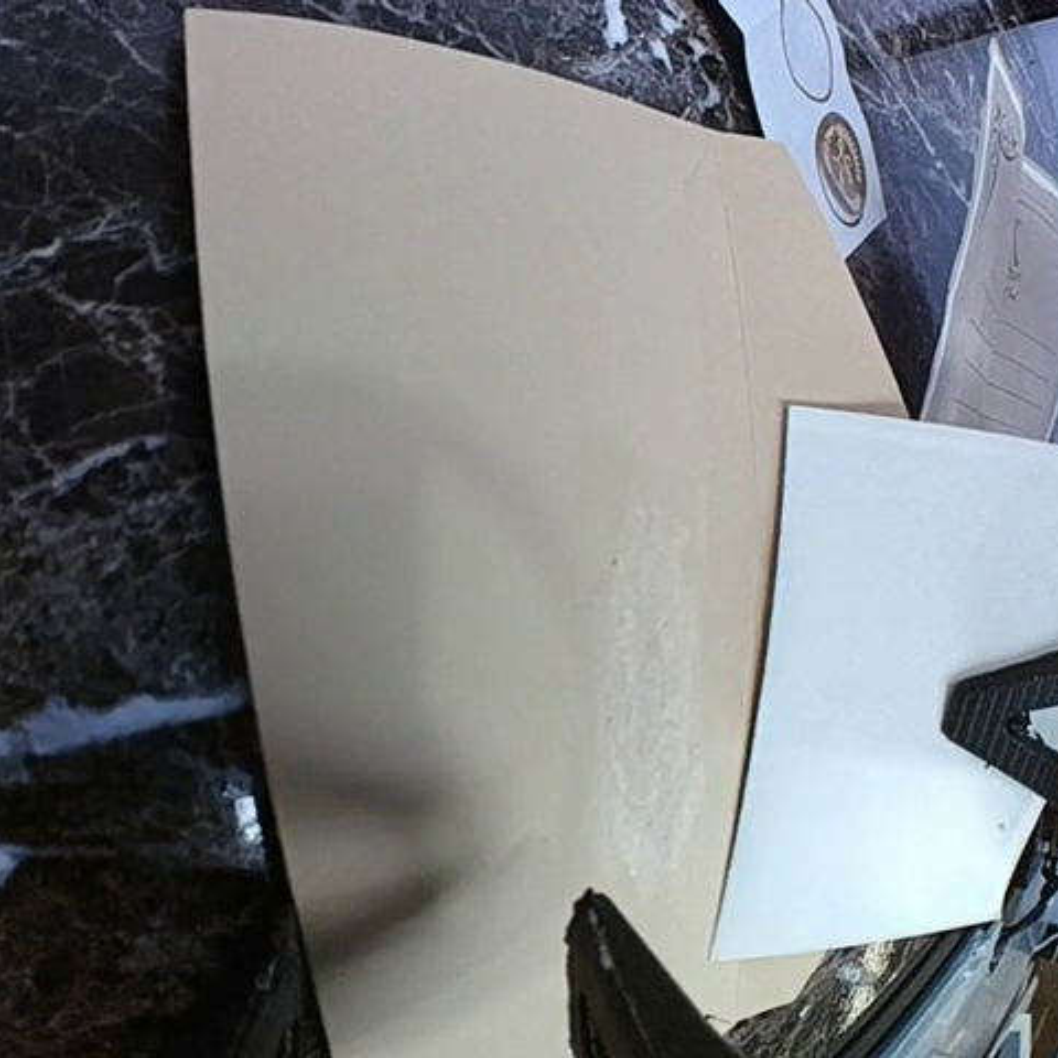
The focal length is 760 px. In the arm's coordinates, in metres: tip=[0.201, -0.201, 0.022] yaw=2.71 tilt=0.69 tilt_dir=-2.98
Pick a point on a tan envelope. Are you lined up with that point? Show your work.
Tan envelope: at (523, 309)
Where the gripper would land if it went straight down: (394, 900)
Gap right in the picture ≈ 0.025 m
Gap up in the picture ≈ 0.086 m
Picture right, in the arm's axes = (cos(yaw), sin(yaw)) = (cos(2.71), sin(2.71)) = (-0.908, 0.418)
Picture up, in the arm's axes = (-sin(yaw), cos(yaw)) = (-0.418, -0.908)
Move = gap right × picture right + gap up × picture up = 0.025 × (-0.908, 0.418) + 0.086 × (-0.418, -0.908) = (-0.059, -0.068) m
Goal = tip + move = (0.201, -0.201) + (-0.059, -0.068) = (0.142, -0.269) m
Length of the move = √((-0.059)² + (-0.068)²) = 0.090 m
Lined up (within 0.02 m)? 0.090 ≥ 0.02, so no
